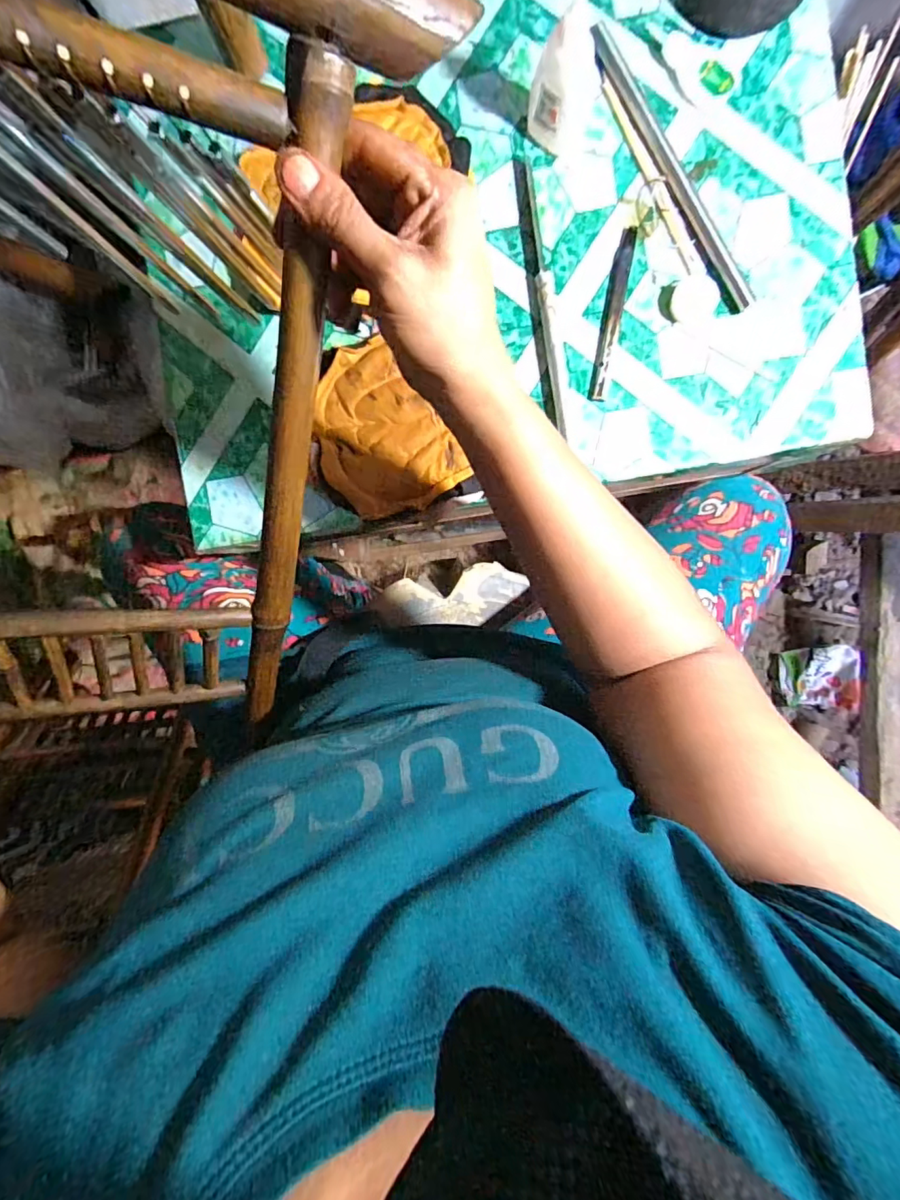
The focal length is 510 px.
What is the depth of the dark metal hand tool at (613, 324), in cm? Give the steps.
Edge pixels: (629, 227), (596, 402)
Physical size across the line of sight ≈ 13.6 cm
Apparent size = √((629 - 596)² + (402 - 227)²) = 178 px
Depth = focal length · physical size / apparent size = 510 · 13.6 / 178 = 39.0 cm
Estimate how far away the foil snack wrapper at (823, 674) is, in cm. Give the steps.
Edge pixels: (775, 678), (860, 678)
Physical size across the line of sight ≈ 16.0 cm
Apparent size = 860 - 775 = 85 px
Depth = focal length · physical size / apparent size = 510 · 16.0 / 85 = 96.0 cm
